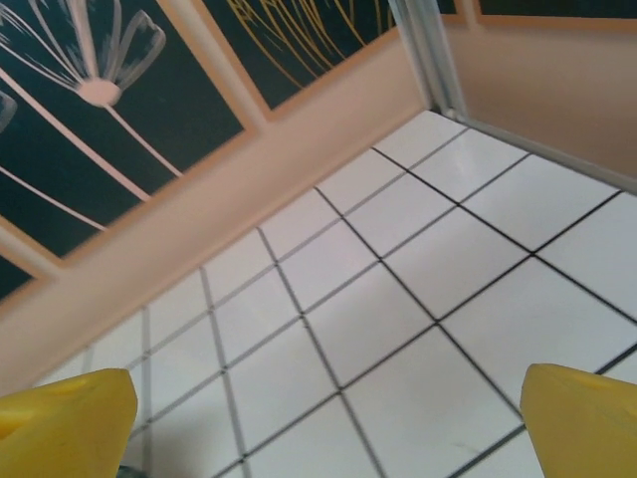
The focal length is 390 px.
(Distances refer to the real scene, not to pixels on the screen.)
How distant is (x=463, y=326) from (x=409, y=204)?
0.562ft

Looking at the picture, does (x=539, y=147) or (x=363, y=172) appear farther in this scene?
(x=363, y=172)

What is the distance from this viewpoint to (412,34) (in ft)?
1.749

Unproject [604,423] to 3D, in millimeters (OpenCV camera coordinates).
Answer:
(49, 31, 66)

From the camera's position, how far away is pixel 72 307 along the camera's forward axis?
0.568 meters

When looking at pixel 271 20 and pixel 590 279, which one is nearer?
pixel 590 279

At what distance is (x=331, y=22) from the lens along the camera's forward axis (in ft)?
1.655

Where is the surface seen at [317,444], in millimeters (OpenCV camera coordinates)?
(-1, 159, 308)

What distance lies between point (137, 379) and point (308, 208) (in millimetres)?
300

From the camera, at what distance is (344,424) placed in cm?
30.9

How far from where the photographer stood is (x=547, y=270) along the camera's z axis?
1.035ft

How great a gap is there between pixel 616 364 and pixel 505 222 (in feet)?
0.505

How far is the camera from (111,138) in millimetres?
482

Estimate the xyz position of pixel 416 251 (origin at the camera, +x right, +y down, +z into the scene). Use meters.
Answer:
(0.099, 0.008, 0.395)

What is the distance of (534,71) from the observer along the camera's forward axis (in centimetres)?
41.0

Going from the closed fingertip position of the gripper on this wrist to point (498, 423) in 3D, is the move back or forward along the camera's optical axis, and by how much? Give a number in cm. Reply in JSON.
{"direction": "forward", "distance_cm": 16.6}

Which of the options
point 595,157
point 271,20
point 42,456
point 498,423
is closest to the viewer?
point 42,456

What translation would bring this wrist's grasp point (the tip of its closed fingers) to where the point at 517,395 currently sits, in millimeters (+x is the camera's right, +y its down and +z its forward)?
(133, 69, 172)

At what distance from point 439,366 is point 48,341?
571mm

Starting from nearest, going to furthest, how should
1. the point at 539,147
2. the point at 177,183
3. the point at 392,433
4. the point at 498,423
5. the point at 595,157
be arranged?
the point at 498,423 → the point at 392,433 → the point at 595,157 → the point at 539,147 → the point at 177,183

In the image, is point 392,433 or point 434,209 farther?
point 434,209

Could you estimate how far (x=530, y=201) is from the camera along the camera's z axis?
1.212ft

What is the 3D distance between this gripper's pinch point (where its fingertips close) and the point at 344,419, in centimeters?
24.3

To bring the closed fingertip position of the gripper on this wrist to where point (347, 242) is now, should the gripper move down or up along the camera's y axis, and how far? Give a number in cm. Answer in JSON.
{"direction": "up", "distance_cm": 3.5}

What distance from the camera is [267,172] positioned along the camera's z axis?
0.571 m

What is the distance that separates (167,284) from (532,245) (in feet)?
1.569

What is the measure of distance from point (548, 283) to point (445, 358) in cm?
10.1
